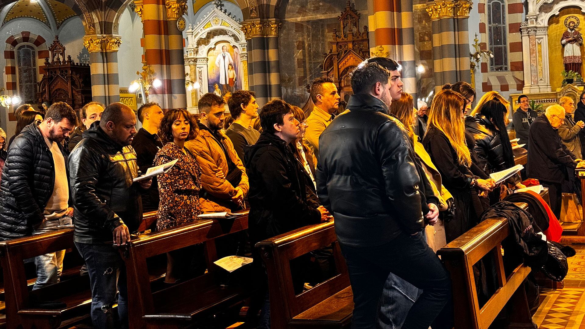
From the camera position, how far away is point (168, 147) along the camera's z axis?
4809mm

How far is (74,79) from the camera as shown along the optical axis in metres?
18.9

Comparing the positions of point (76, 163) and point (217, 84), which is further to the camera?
point (217, 84)

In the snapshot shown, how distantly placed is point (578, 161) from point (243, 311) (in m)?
4.80

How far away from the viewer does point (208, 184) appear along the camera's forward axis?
5.20 m

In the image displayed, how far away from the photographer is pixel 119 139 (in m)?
4.08

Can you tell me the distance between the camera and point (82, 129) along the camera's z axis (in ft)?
26.1

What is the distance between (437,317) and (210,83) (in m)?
17.6

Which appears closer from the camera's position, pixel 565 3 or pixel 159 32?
pixel 159 32

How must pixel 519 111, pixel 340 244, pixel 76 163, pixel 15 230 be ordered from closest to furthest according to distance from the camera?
pixel 340 244 < pixel 76 163 < pixel 15 230 < pixel 519 111

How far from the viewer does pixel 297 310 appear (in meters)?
3.71

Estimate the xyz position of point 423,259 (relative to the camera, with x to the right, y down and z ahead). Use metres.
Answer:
(0.64, 0.46, 3.04)

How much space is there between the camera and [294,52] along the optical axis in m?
17.8

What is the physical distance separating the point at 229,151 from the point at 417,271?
3022 mm

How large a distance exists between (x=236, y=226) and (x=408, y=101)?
1675 mm

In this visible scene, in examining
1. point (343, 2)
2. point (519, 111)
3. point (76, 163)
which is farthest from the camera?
point (343, 2)

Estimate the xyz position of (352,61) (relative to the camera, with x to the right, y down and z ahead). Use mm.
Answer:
(1532, -2645, 16078)

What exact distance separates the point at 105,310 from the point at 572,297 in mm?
3759

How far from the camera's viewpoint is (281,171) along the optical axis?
13.1ft

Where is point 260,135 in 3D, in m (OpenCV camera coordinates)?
(-0.21, -0.19, 4.18)

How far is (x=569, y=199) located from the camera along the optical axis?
823 centimetres

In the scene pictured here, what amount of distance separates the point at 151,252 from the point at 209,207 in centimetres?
129

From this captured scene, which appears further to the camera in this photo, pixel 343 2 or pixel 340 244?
pixel 343 2
